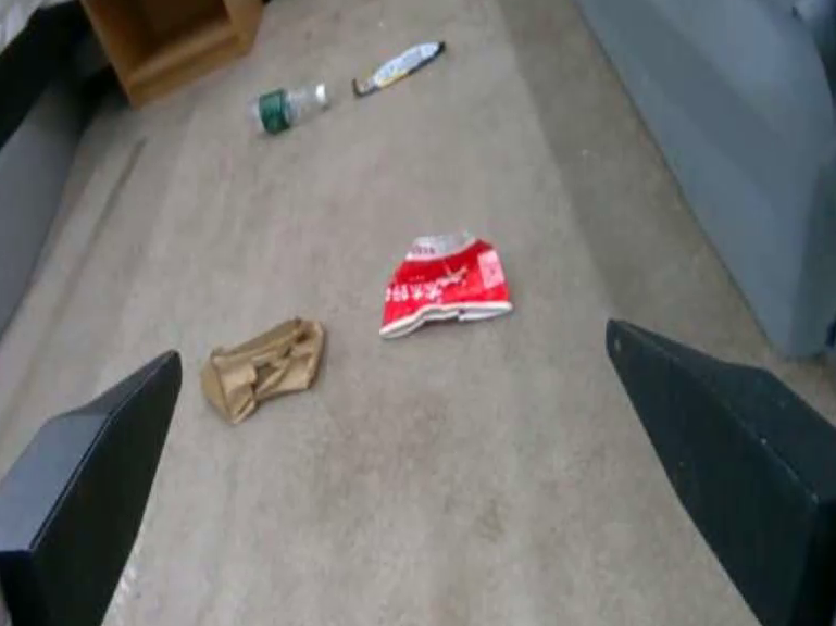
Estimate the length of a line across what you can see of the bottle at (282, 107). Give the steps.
Real size ~ 16.0 cm
Endpoints: (255, 121), (325, 88)
Size in pixels = sqrt((325 - 255)**2 + (121 - 88)**2) = 77 px
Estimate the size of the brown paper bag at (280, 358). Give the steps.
Real size ~ 17.1 cm
Endpoints: (206, 396), (323, 337)
Size in pixels = sqrt((323 - 206)**2 + (396 - 337)**2) = 131 px
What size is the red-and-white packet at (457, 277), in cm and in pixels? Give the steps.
Real size ~ 14.8 cm
Endpoints: (386, 292), (501, 268)
Size in pixels = sqrt((501 - 386)**2 + (292 - 268)**2) = 117 px
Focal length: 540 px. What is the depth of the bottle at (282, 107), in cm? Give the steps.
Distance = focal length * real size / size in pixels = 540 * 16.0 / 77 = 112.2 cm
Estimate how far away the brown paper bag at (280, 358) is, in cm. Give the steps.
Distance = focal length * real size / size in pixels = 540 * 17.1 / 131 = 70.5 cm
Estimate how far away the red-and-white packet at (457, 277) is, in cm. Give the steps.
Distance = focal length * real size / size in pixels = 540 * 14.8 / 117 = 68.3 cm
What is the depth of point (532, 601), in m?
0.456
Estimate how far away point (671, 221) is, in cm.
64.0
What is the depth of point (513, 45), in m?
1.028
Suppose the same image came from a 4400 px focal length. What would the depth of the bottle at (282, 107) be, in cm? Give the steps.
Distance = focal length * real size / size in pixels = 4400 * 16.0 / 77 = 914.3 cm
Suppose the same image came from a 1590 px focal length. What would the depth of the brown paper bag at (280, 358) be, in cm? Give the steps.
Distance = focal length * real size / size in pixels = 1590 * 17.1 / 131 = 207.5 cm
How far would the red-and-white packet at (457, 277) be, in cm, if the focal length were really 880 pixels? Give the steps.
Distance = focal length * real size / size in pixels = 880 * 14.8 / 117 = 111.3 cm
